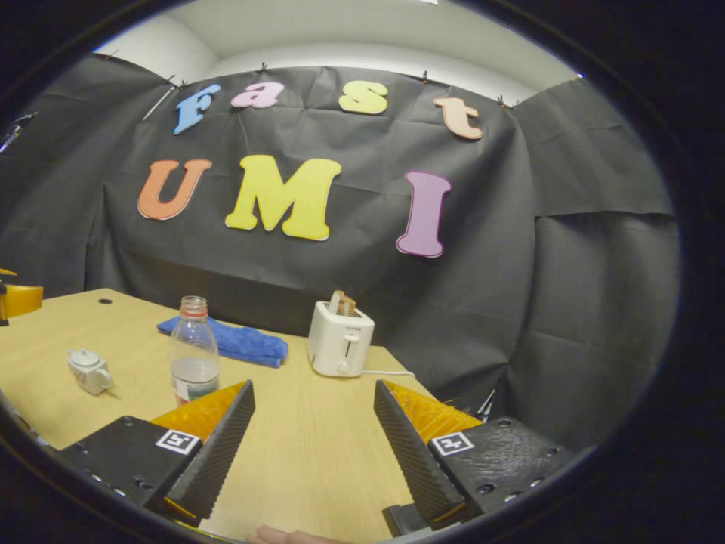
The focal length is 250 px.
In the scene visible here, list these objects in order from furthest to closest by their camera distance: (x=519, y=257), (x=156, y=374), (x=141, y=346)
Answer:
(x=519, y=257)
(x=141, y=346)
(x=156, y=374)

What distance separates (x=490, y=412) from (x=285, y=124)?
147.7 centimetres

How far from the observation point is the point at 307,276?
739 mm

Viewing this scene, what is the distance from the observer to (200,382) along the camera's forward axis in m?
0.193

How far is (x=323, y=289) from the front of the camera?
0.747 metres

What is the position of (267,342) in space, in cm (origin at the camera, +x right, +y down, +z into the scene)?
(-23.9, 20.8, 56.2)

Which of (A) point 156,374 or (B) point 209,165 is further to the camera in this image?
(B) point 209,165

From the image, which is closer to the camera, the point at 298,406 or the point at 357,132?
the point at 298,406

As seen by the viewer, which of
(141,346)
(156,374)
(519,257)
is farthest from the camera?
(519,257)

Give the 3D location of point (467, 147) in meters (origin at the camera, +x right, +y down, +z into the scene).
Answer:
(0.418, -0.516, 0.726)

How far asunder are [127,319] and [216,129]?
3.065 ft

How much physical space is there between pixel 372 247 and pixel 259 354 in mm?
473

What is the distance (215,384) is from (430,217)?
719mm

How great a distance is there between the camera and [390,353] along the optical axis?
762 millimetres

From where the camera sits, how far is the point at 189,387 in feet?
0.607

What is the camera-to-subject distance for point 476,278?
0.728 m

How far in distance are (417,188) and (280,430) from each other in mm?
783

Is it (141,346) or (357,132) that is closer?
(141,346)

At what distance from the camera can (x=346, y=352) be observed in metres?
0.525

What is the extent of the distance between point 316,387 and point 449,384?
50.6 cm

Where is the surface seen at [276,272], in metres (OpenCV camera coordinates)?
(-0.272, 0.001, 0.734)

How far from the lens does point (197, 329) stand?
0.669ft

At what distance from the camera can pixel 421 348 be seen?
74.8cm
